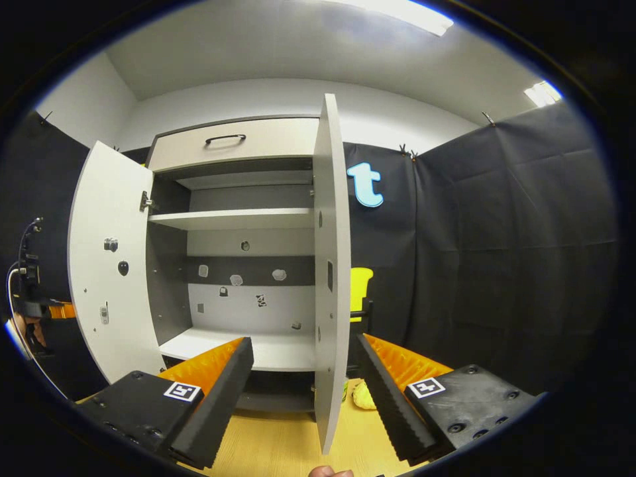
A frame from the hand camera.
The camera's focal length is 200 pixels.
The camera sees point (265, 134) at a depth of 396mm.
The range from the camera to point (218, 393) is 53mm.
The distance from the camera to point (226, 379) comes out to 68mm.
